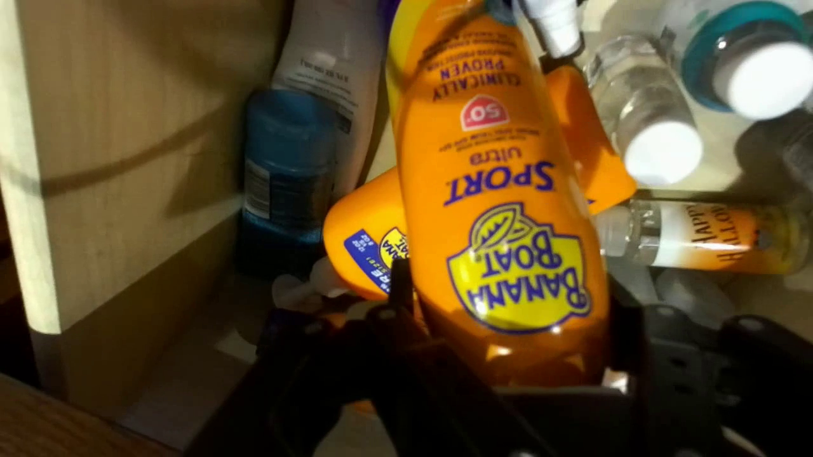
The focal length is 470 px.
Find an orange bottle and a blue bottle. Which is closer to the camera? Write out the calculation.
Orange bottle: at (507, 191), depth ≈ 13.5 cm
Blue bottle: at (288, 165), depth ≈ 23.4 cm
Compare the depths: 13.5 < 23.4
Answer: orange bottle
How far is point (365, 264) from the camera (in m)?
0.253
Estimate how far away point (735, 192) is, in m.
0.237
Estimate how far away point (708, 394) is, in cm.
8.6
